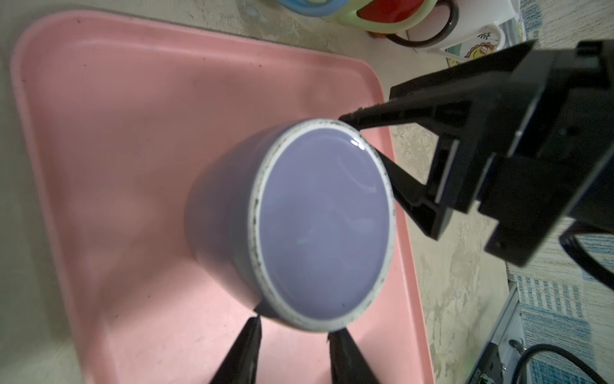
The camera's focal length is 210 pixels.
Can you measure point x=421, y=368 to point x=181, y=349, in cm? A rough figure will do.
Around 28 centimetres.
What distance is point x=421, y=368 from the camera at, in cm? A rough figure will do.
Around 25 centimetres.
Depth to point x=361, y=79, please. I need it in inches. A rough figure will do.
Around 9 inches.
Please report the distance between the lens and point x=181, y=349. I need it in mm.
Around 125 millimetres.
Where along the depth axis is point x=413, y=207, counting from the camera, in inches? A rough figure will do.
Around 4 inches.
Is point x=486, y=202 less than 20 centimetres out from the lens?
Yes.
